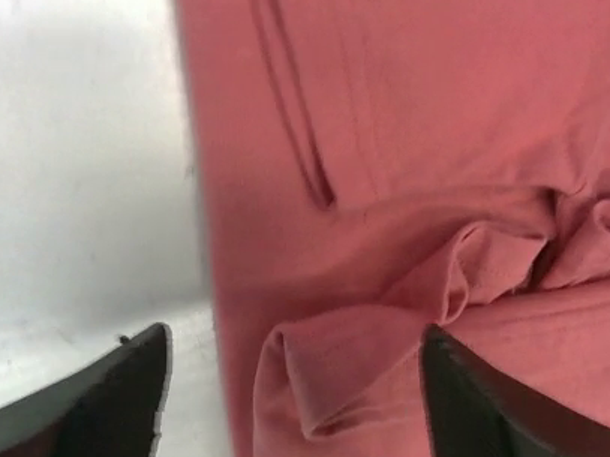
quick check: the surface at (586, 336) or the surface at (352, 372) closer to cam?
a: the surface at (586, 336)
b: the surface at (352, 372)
b

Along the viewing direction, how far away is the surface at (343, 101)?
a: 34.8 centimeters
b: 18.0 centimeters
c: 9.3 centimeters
b

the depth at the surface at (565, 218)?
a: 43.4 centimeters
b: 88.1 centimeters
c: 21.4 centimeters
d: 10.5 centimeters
c

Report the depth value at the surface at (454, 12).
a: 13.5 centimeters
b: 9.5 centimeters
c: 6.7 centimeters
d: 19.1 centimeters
d

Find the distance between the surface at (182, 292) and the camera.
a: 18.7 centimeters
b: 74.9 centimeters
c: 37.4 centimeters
a

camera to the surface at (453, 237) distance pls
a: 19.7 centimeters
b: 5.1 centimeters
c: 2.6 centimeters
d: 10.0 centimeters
a

